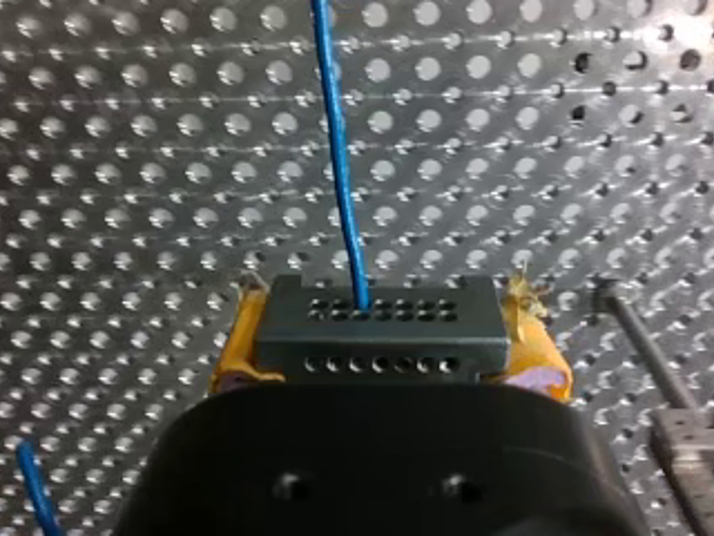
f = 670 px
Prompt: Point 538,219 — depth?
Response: 29.4 cm.

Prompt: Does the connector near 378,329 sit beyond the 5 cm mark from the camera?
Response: Yes.

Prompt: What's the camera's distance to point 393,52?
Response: 26.9 cm.

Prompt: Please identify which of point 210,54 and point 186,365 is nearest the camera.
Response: Point 210,54.

